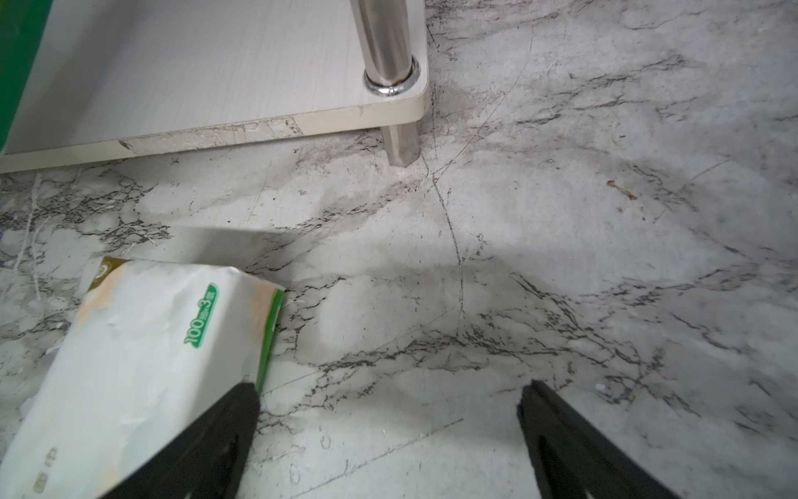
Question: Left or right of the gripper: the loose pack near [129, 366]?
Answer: left

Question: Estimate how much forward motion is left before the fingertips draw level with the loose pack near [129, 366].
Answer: Approx. 1.0 inches.

